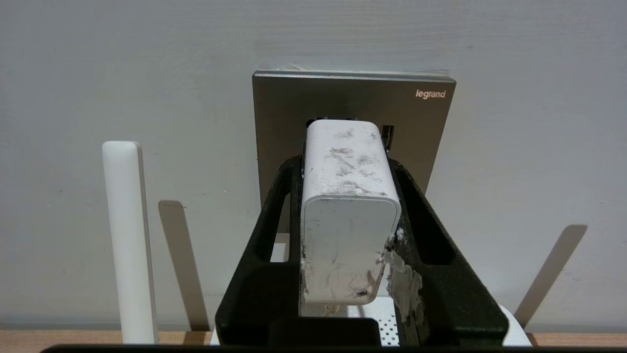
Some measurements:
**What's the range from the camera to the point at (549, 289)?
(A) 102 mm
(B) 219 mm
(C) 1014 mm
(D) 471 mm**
(B)

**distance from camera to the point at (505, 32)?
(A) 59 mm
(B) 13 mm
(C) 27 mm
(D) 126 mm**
(D)

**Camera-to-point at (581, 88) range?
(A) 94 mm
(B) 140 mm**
(B)

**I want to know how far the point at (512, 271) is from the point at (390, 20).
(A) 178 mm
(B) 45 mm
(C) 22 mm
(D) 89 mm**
(A)

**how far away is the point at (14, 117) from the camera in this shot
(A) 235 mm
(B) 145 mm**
(B)

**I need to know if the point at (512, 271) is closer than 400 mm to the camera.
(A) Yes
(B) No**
(A)

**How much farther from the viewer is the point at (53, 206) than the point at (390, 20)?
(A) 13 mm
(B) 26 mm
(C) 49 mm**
(C)

